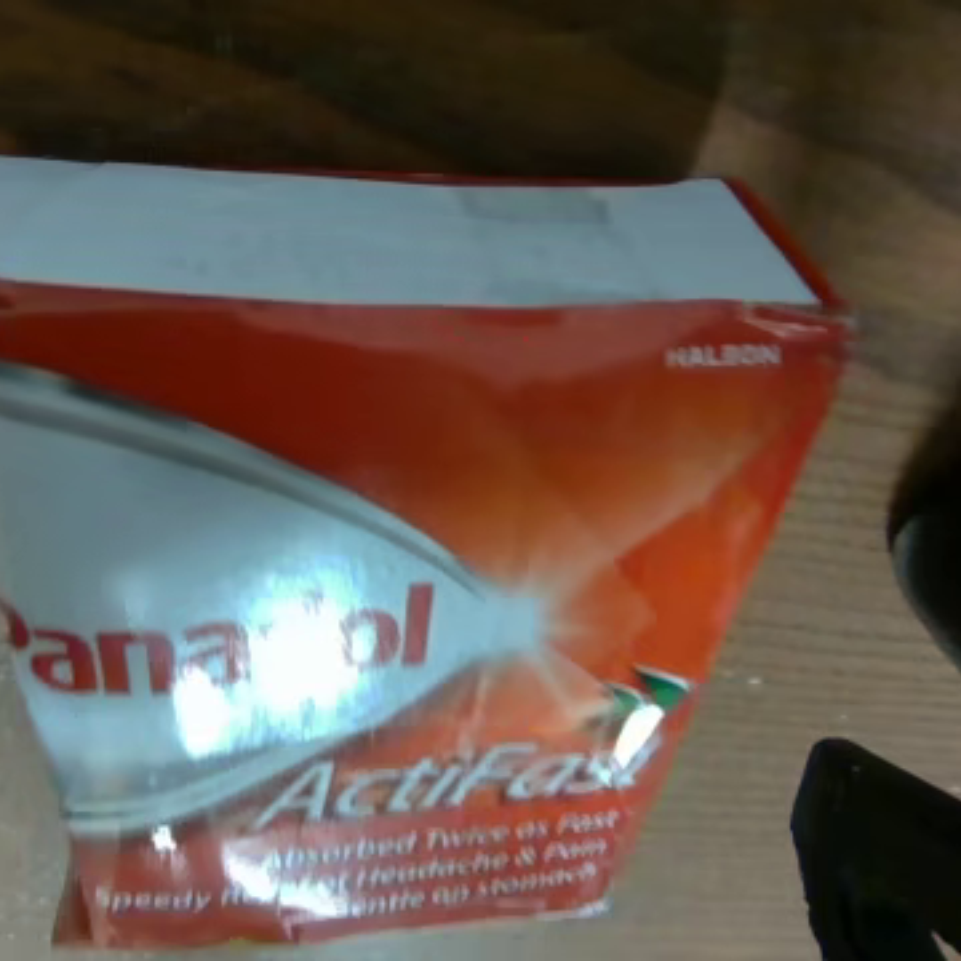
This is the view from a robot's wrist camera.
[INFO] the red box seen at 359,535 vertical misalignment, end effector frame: up: 40mm
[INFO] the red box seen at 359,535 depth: 65mm
